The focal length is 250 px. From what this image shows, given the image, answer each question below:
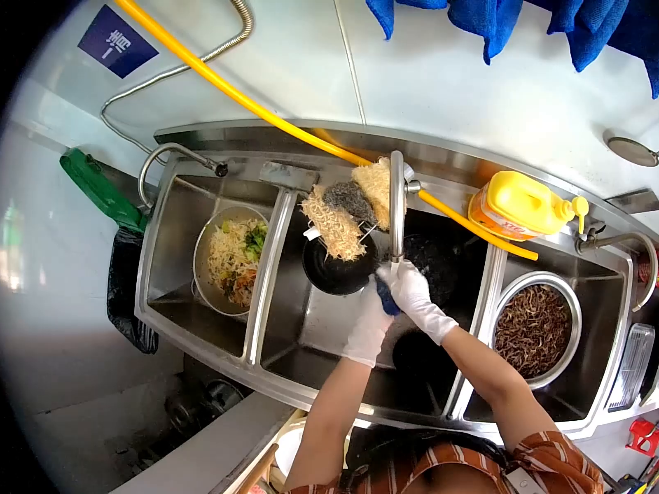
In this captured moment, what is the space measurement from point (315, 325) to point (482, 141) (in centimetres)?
70.9

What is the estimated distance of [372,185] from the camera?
36.8 cm

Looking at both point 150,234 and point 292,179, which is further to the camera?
point 150,234

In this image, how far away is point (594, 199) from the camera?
30.3cm

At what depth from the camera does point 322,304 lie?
2.678ft

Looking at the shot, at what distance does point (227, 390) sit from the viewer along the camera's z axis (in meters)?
1.219

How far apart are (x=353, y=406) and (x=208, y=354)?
1.487 feet

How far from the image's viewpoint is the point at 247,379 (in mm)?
568

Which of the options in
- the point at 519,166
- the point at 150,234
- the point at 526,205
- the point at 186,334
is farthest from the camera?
the point at 150,234

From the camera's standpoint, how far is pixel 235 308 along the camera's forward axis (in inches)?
34.73

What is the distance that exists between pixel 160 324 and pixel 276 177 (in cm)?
59.6

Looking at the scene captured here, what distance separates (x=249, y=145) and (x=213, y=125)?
0.133 metres

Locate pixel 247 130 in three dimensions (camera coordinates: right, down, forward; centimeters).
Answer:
(-24.0, -32.4, 63.6)

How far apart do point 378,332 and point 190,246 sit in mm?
757

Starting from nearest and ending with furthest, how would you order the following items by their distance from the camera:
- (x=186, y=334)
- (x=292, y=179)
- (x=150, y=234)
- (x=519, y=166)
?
(x=519, y=166)
(x=292, y=179)
(x=186, y=334)
(x=150, y=234)

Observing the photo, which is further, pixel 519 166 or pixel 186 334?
pixel 186 334

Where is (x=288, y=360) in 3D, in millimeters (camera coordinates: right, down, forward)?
(-165, 422, 877)

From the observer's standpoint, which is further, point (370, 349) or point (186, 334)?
point (186, 334)

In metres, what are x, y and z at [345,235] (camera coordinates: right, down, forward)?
(0.026, -0.018, 0.410)

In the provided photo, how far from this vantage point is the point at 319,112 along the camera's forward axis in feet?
1.595

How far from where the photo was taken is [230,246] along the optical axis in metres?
0.904

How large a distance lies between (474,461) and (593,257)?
60.7 centimetres

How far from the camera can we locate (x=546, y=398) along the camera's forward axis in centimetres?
52.0
